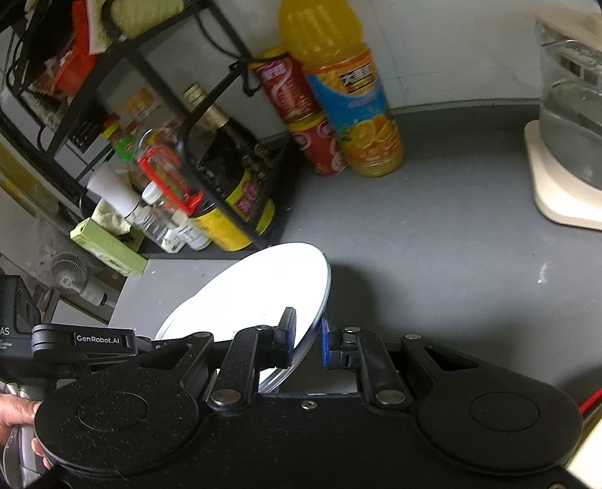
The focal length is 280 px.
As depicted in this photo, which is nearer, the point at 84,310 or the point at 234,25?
the point at 234,25

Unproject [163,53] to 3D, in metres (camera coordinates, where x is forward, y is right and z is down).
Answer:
(0.309, -0.225, -0.300)

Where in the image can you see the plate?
(263, 289)

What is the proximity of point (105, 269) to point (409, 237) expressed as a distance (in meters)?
1.441

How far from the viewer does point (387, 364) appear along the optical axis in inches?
2.80

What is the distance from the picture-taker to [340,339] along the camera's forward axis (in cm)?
10.0

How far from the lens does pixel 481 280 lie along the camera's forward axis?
0.747 feet

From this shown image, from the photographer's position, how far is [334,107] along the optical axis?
0.274 m

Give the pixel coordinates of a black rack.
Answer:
(157,94)

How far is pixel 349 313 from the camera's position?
27.4 centimetres

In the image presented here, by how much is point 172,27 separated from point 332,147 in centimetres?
30.0

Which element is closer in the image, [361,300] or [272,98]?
[361,300]

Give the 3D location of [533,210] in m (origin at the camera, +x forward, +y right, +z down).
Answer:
(0.230, 0.244, -0.042)

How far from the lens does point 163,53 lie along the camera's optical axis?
0.311 metres

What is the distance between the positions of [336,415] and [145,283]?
53.4 centimetres

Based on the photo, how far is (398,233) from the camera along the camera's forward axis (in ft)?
0.974

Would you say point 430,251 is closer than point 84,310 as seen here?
Yes

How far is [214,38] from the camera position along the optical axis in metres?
0.283

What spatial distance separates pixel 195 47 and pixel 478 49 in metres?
0.378
